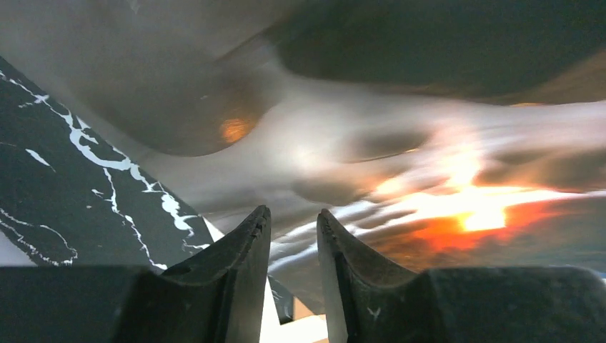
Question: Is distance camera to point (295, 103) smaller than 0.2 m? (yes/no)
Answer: yes

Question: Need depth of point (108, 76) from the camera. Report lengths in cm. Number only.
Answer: 12.2

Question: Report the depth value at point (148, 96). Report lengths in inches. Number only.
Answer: 5.1

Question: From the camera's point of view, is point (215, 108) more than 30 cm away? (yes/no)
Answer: no

